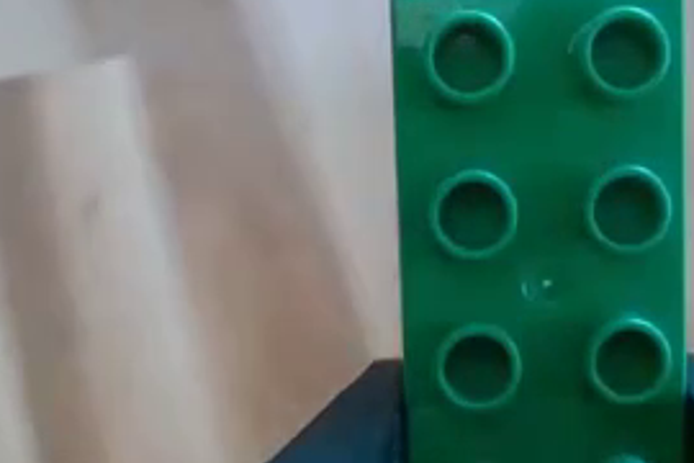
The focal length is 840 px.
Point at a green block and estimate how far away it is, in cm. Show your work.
Position in the image: (541, 78)
Edge pixels: (401, 277), (681, 271)
Span in pixels = √((681 - 401)² + (277 - 271)²) = 280 px
Real span ≈ 3.0 cm
Depth = focal length × real span / span in pixels = 840 × 3.0 / 280 = 9.0 cm
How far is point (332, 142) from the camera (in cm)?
23.3
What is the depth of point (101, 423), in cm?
21.2
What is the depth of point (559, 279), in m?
0.088
